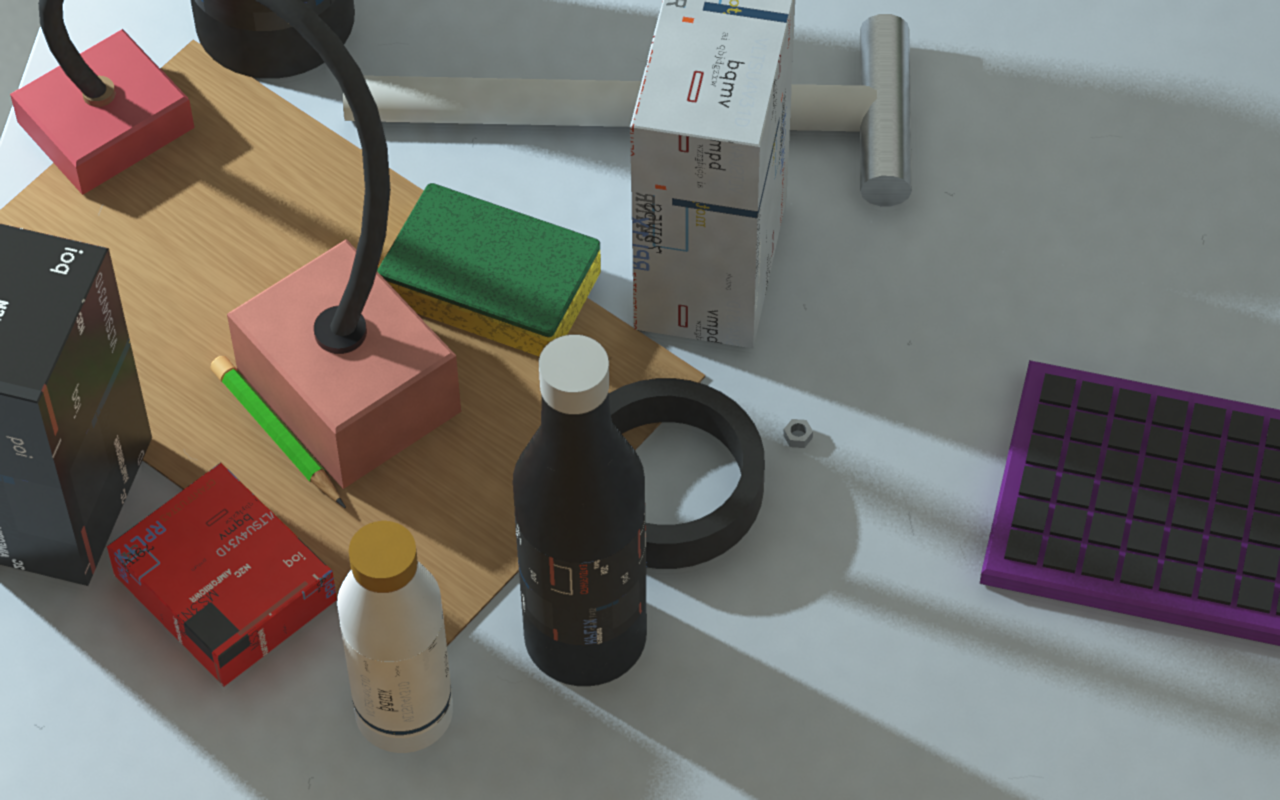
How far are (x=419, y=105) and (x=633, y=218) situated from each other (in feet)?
0.634

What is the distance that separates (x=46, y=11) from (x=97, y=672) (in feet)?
1.098

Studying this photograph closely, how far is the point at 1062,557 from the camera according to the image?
5.505ft

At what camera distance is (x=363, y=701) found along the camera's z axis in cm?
161.1

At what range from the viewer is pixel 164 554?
1666 mm

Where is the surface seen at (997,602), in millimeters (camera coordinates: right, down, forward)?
(175, 99, 1684)

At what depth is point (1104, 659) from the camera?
166.6 centimetres

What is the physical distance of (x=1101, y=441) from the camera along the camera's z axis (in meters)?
1.715

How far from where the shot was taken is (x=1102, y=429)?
171.9 cm

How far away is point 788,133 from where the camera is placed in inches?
69.56

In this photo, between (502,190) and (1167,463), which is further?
(502,190)

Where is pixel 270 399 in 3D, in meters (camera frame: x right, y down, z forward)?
(-0.186, 0.000, 1.738)

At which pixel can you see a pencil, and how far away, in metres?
(274,426), 1.731 metres

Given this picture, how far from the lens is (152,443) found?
1737mm

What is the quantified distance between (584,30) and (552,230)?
0.531ft

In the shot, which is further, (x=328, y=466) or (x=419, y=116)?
(x=419, y=116)

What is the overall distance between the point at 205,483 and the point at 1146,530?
1.513 ft

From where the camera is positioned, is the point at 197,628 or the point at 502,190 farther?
the point at 502,190
